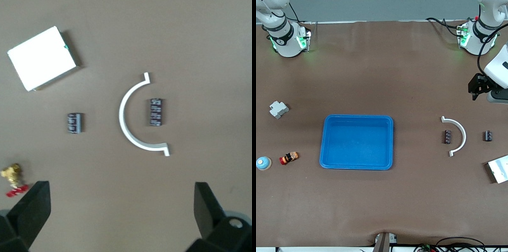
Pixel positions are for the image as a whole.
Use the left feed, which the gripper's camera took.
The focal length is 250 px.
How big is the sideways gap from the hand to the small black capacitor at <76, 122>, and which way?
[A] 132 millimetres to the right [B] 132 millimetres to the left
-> B
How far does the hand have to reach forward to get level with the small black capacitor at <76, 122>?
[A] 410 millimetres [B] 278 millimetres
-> A
